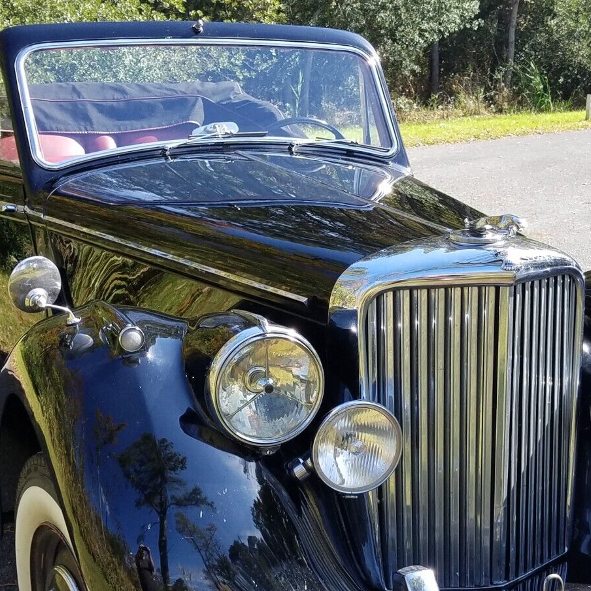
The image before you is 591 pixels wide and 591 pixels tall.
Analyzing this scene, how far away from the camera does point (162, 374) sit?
2.20m

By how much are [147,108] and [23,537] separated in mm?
1721

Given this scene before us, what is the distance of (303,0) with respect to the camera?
21.4m

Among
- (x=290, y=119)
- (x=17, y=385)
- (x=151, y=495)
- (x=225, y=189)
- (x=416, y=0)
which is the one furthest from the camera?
(x=416, y=0)

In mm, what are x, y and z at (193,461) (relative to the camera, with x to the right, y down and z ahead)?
(-223, 364, 2084)

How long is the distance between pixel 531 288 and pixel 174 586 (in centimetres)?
107

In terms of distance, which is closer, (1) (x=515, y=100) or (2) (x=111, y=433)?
(2) (x=111, y=433)

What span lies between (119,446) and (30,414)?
16.3 inches

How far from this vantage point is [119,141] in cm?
354

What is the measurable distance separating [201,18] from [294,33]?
0.41 meters

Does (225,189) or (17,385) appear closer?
(17,385)

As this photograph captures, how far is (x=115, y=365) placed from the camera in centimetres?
222

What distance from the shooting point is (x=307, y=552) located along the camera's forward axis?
2.11 metres

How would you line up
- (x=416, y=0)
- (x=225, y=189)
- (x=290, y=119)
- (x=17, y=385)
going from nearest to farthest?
(x=17, y=385)
(x=225, y=189)
(x=290, y=119)
(x=416, y=0)

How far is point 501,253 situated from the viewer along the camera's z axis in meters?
2.25

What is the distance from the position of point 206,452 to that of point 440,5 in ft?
66.9

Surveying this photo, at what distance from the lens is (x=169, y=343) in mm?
2289

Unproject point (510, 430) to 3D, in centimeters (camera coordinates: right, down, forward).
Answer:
(53, 33, 231)

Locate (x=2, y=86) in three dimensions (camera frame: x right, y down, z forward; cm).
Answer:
(-113, -81, 383)

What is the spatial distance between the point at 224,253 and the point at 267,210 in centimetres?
26

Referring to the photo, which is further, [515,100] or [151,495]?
[515,100]

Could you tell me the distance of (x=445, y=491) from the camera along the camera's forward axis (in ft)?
7.51

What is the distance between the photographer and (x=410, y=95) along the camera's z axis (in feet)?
73.2
